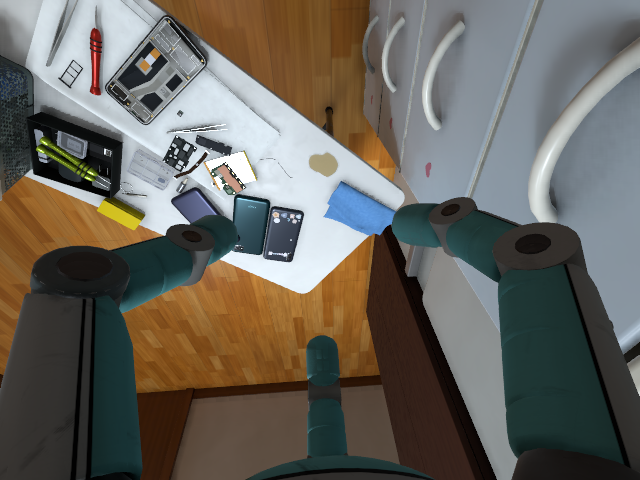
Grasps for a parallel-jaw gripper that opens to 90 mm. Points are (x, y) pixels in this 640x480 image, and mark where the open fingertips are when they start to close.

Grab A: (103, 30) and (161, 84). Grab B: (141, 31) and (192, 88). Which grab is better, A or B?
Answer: B

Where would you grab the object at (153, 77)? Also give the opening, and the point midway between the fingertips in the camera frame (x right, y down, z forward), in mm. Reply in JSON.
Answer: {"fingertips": [[126, 50], [183, 97]], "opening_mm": 90, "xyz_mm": [-256, -258, 437]}

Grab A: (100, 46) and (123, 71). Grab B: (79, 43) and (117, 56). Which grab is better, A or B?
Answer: B

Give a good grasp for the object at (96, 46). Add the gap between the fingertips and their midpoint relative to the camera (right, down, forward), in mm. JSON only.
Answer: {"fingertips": [[85, 48], [111, 60]], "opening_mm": 34, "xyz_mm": [-329, -275, 415]}

